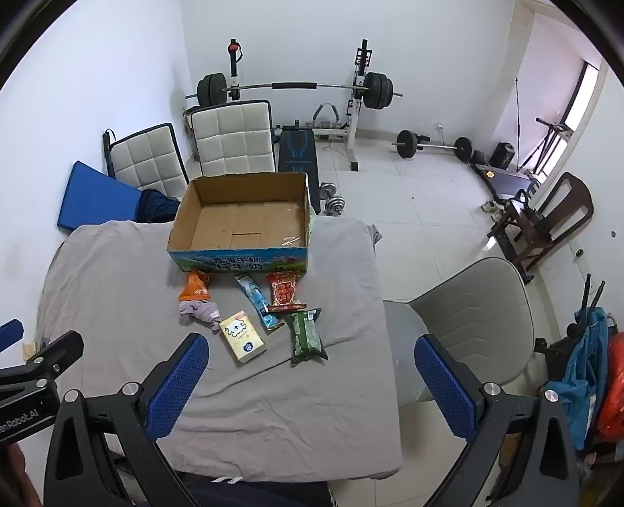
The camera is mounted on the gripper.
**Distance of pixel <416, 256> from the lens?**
1.44 m

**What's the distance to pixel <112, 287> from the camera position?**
0.51 m

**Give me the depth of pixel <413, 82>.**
1.62 m

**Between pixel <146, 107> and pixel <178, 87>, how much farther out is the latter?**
0.32 m

